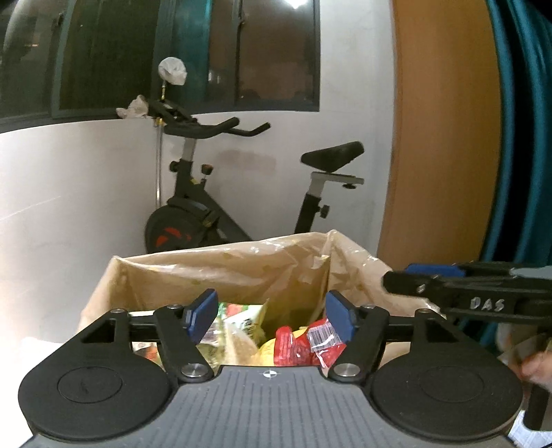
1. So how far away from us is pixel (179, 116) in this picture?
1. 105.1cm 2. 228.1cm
1. 105.1cm
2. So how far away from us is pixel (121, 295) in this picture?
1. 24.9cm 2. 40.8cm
1. 24.9cm
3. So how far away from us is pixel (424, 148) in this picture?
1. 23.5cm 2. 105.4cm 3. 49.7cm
3. 49.7cm
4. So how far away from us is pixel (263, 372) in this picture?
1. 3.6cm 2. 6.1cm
2. 6.1cm
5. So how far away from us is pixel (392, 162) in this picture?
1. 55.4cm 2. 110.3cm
1. 55.4cm
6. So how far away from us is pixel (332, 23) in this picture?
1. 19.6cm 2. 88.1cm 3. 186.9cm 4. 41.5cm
2. 88.1cm
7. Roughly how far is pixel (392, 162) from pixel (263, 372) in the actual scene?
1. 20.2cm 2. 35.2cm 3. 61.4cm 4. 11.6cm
3. 61.4cm
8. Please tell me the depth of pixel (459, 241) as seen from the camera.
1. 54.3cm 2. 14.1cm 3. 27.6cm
1. 54.3cm
